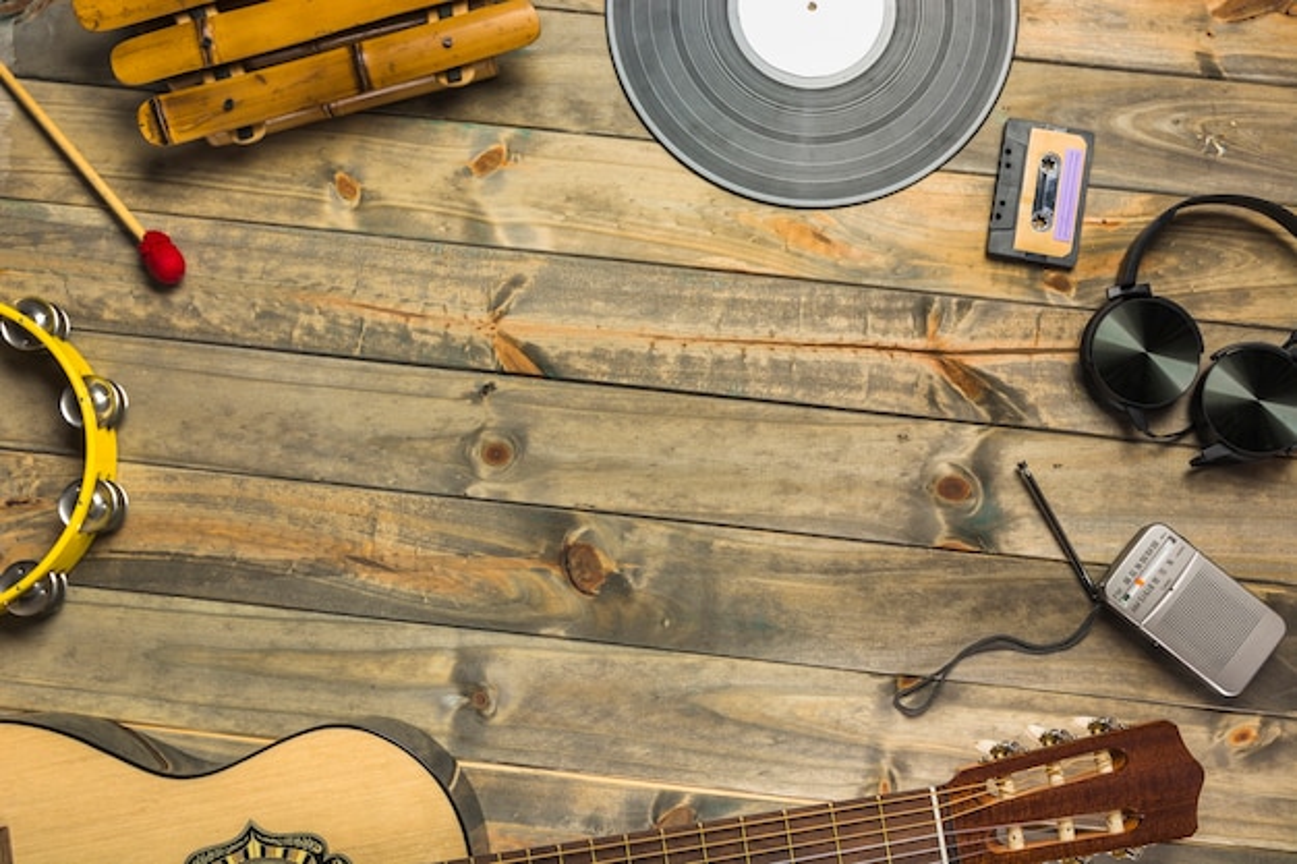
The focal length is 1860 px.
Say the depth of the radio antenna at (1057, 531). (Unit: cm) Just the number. 134
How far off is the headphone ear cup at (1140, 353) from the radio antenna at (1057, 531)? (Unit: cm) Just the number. 14
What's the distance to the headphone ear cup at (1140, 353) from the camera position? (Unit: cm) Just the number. 132
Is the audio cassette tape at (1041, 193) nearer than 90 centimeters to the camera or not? nope
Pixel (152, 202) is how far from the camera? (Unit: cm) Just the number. 135
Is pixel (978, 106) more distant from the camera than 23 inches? yep
